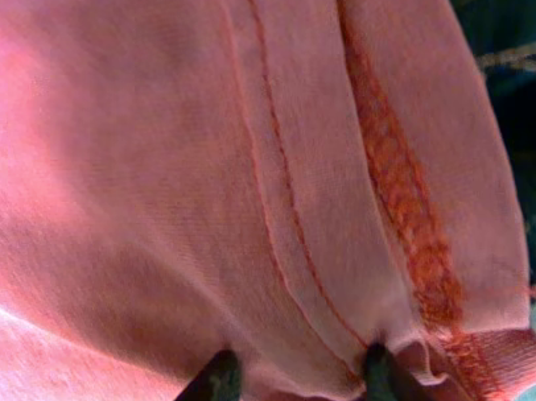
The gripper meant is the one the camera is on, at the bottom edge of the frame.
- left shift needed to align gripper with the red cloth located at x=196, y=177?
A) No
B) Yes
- B
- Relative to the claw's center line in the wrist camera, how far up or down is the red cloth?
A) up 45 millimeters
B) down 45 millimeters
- A
